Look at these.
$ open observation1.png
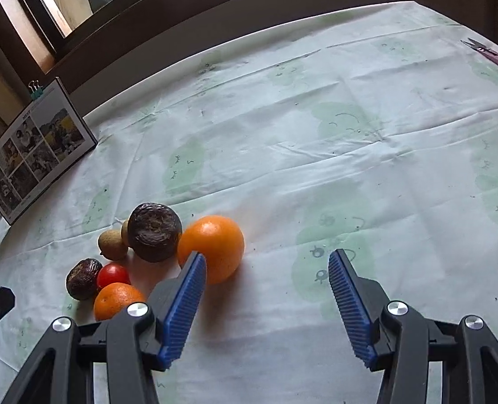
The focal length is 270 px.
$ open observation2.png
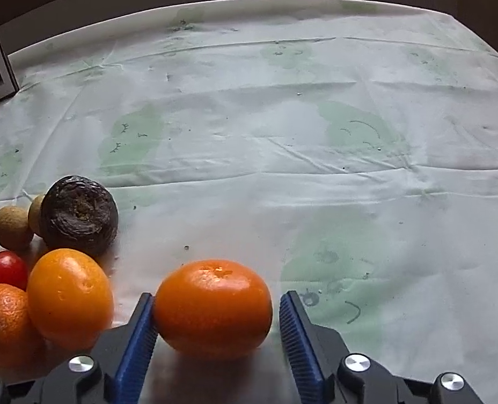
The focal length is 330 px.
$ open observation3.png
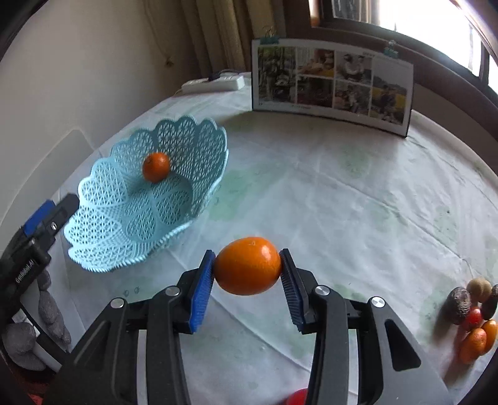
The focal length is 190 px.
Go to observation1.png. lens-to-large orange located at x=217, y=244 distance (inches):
5.7
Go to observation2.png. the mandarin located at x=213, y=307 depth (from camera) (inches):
3.9
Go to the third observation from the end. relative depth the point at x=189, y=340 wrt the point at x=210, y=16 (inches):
-16.8
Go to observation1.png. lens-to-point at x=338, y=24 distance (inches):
13.2
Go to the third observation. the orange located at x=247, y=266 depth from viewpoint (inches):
3.8
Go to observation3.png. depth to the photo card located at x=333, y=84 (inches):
9.8
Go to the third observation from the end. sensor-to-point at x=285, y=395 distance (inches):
4.3
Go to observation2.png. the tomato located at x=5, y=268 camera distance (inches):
5.1
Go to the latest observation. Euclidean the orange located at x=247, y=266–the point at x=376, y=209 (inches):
6.2
